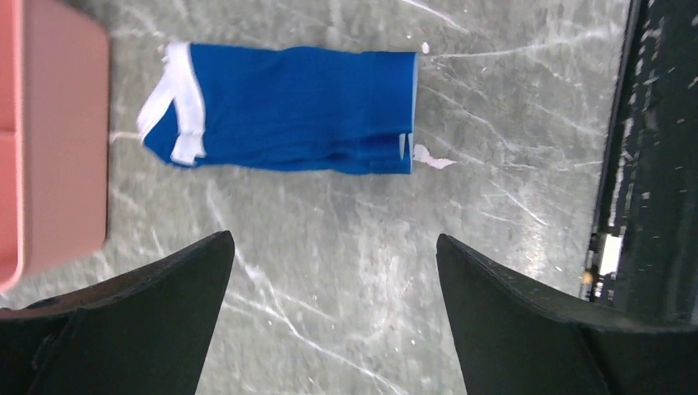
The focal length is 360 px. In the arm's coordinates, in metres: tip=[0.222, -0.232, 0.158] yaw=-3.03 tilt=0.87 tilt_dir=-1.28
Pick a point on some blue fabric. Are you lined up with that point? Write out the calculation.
Blue fabric: at (309, 106)
Going straight down, the gripper lands at: (377, 215)
Gap right in the image ≈ -0.048 m
Gap up in the image ≈ 0.083 m
Image right, in the arm's axes = (cos(yaw), sin(yaw)) = (cos(-3.03), sin(-3.03)) = (-0.994, -0.111)
Image up, in the arm's axes = (-sin(yaw), cos(yaw)) = (0.111, -0.994)
Move = gap right × image right + gap up × image up = -0.048 × (-0.994, -0.111) + 0.083 × (0.111, -0.994) = (0.057, -0.077) m
Goal = tip + move = (0.222, -0.232) + (0.057, -0.077) = (0.279, -0.309) m
Distance to move = √(0.057² + (-0.077)²) = 0.096 m
Lined up (within 0.02 m)? 0.096 ≥ 0.02, so no
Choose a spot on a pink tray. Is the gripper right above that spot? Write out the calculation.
Pink tray: at (54, 44)
Going straight down, the gripper lands at: (377, 215)
Gap right in the image ≈ -0.242 m
Gap up in the image ≈ 0.131 m
Image right, in the arm's axes = (cos(yaw), sin(yaw)) = (cos(-3.03), sin(-3.03)) = (-0.994, -0.111)
Image up, in the arm's axes = (-sin(yaw), cos(yaw)) = (0.111, -0.994)
Move = gap right × image right + gap up × image up = -0.242 × (-0.994, -0.111) + 0.131 × (0.111, -0.994) = (0.255, -0.103) m
Goal = tip + move = (0.222, -0.232) + (0.255, -0.103) = (0.477, -0.335) m
Distance to move = √(0.255² + (-0.103)²) = 0.275 m
Lined up (within 0.02 m)? 0.275 ≥ 0.02, so no
